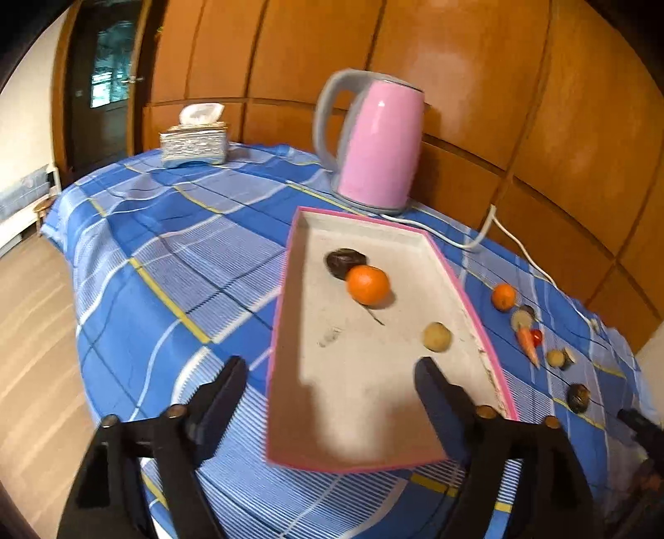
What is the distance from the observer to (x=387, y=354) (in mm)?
205

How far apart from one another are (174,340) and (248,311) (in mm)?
70

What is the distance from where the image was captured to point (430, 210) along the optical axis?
1.624 feet

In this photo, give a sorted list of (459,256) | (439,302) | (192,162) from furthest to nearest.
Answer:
(192,162)
(459,256)
(439,302)

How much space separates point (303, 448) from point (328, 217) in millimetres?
275

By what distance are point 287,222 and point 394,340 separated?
0.727ft

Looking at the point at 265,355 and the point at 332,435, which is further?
the point at 265,355

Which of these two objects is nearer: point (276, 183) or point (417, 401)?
point (417, 401)

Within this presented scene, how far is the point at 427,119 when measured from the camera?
1.425 ft

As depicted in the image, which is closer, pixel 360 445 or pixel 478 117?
pixel 360 445

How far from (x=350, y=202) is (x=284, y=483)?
15.72 inches

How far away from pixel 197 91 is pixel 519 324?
1.153 meters

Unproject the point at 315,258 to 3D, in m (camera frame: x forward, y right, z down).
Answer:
(0.289, -0.016, -0.035)

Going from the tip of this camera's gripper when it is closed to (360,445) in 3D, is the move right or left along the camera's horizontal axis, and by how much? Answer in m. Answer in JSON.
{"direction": "right", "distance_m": 0.020}

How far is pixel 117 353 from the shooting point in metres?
0.183

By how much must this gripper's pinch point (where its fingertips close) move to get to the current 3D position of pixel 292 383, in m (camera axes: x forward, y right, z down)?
(0.039, -0.026, 0.032)

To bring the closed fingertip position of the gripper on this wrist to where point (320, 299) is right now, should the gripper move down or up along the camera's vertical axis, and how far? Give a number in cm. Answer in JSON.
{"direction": "up", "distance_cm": 2.4}

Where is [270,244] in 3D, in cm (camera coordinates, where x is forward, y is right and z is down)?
(30.0, -7.2, -5.4)

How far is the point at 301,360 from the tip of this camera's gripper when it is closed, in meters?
0.062

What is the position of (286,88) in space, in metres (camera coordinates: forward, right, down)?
(0.534, -0.118, -0.551)

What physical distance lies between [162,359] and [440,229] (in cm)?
46.5

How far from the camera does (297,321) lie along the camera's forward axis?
8.42 inches

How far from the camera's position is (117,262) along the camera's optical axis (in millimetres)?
222

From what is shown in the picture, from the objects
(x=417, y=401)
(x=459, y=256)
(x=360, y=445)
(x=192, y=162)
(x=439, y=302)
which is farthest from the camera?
(x=192, y=162)

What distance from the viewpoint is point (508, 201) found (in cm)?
43.9

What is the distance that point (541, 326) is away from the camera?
302 millimetres

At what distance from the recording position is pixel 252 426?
14.6 cm
